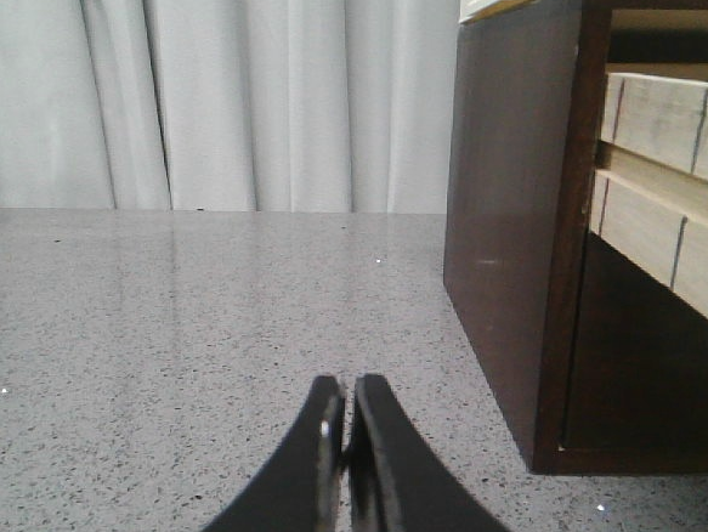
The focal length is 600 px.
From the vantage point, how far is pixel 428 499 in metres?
0.07

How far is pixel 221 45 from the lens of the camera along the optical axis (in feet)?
2.27

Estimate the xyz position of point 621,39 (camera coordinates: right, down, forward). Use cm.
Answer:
(10.5, -8.9, 23.5)

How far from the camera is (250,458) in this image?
28.8 cm

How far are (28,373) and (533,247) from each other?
30.2 centimetres

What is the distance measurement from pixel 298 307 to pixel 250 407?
0.462 feet

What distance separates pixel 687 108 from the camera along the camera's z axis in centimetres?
17.1

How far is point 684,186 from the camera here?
0.18 meters

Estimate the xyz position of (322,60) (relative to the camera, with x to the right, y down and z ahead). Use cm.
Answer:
(-3.7, -24.1, 69.5)

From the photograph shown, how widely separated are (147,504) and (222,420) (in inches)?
2.56

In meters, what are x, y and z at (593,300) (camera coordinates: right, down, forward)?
(0.099, 0.014, 0.250)

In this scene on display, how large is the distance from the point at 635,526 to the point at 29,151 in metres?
0.75

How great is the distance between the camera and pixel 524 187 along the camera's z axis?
282 mm

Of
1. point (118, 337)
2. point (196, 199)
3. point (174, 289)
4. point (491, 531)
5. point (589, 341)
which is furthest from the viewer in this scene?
point (196, 199)

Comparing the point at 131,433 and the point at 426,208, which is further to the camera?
the point at 426,208

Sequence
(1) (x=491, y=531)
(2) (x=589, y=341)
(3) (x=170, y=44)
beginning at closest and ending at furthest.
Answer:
(1) (x=491, y=531), (2) (x=589, y=341), (3) (x=170, y=44)

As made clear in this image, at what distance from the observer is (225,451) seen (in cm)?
29.3

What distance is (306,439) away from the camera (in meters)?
0.09

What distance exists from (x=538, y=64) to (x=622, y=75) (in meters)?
0.06

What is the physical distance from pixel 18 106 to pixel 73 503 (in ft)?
2.01

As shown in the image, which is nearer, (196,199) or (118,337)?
(118,337)

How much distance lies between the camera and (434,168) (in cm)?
73.8

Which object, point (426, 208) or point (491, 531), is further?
point (426, 208)
